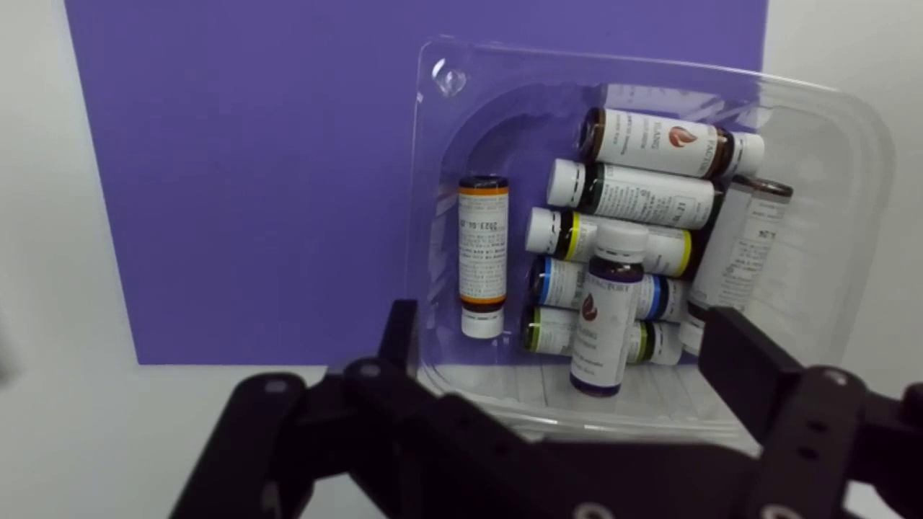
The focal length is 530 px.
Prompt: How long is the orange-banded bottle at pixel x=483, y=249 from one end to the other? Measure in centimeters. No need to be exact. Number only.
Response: 8

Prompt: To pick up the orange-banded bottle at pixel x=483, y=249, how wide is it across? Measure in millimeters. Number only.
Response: 23

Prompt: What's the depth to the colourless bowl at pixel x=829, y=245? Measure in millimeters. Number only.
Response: 277

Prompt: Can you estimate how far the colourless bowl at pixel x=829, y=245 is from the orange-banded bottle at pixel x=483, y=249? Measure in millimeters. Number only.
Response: 185

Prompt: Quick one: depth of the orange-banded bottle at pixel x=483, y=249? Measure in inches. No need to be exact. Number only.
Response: 10

